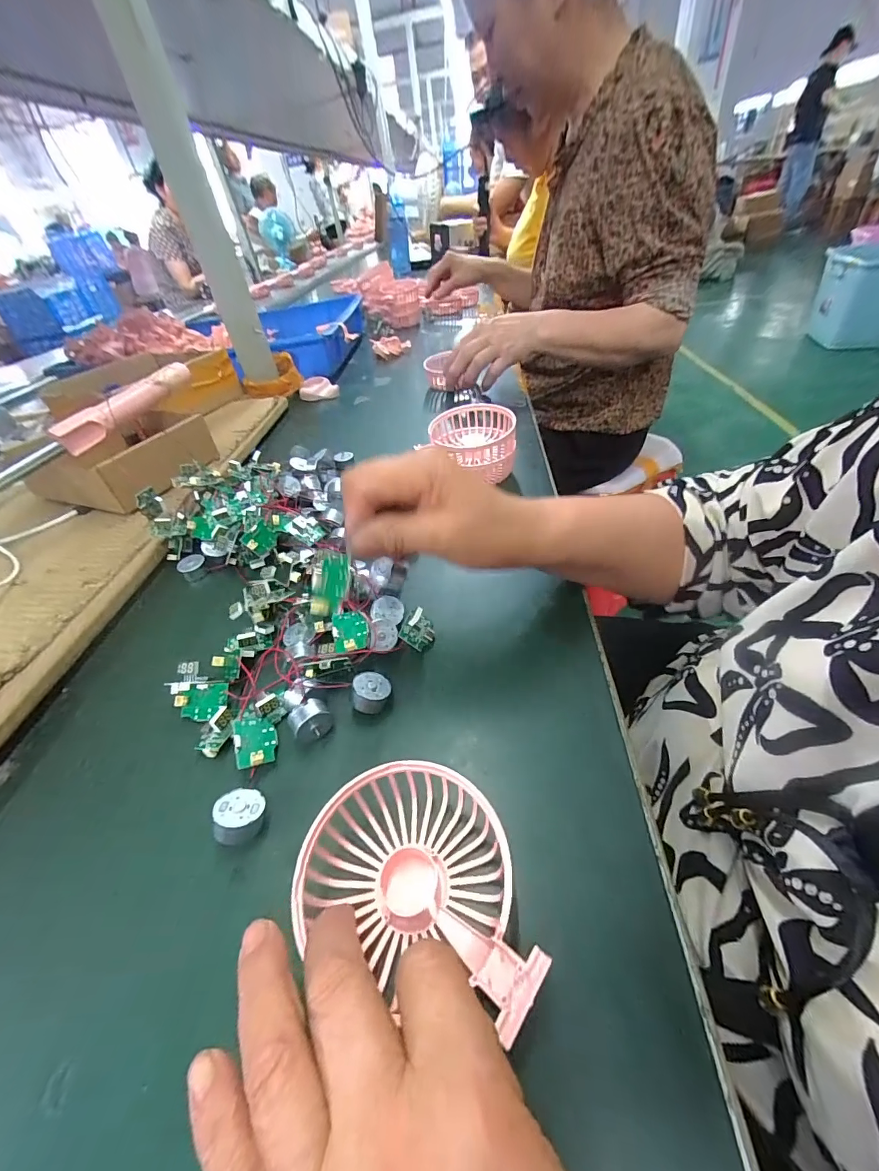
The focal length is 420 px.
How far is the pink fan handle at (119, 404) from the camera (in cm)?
48.1
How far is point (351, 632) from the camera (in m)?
0.28
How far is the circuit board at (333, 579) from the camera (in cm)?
21.5
